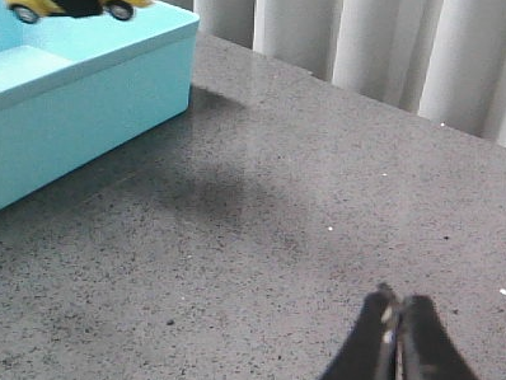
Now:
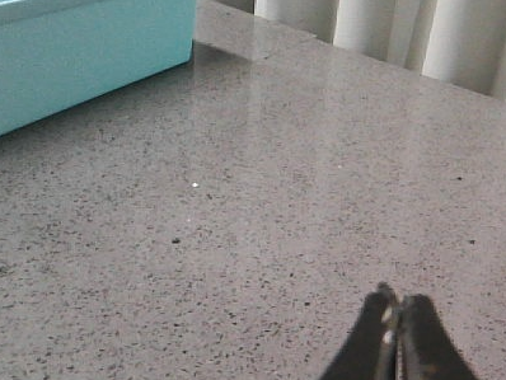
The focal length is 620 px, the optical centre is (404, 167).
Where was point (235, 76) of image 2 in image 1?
[231, 125]
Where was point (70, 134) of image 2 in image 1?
[70, 202]
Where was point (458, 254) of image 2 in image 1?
hidden
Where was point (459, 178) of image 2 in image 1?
[446, 237]
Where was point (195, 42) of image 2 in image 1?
[193, 86]
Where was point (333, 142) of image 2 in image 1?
[325, 200]
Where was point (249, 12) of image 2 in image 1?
[247, 46]
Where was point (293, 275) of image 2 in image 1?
[281, 357]
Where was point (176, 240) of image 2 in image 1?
[170, 322]
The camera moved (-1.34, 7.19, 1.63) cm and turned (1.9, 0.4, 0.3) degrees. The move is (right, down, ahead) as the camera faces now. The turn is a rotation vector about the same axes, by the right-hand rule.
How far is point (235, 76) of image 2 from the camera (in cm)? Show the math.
In image 1: (231, 125)
Lens distortion: small
With the camera's turn undone = (231, 125) rotated by (-1.9, -0.4, -0.3) degrees = (226, 146)
Parallax in y = 146 - 76 = 70 px
Pixels from centre = 146 - 167 = -21 px
Depth = (focal length · move down - pixels from centre · move ahead) / parallax = (620 · 7.19 - (-21) · 1.63) / 70 = (4457.8 - (-34.23)) / 70 = 4492.03 / 70 = 64.2 cm
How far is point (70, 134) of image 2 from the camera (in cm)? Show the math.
In image 1: (70, 202)
Lens distortion: small
With the camera's turn undone = (70, 202) rotated by (-1.9, -0.4, -0.3) degrees = (64, 225)
Parallax in y = 225 - 134 = 91 px
Pixels from centre = 225 - 167 = 58 px
Depth = (focal length · move down - pixels from centre · move ahead) / parallax = (620 · 7.19 - 58 · 1.63) / 91 = (4457.8 - 94.54) / 91 = 4363.26 / 91 = 47.9 cm
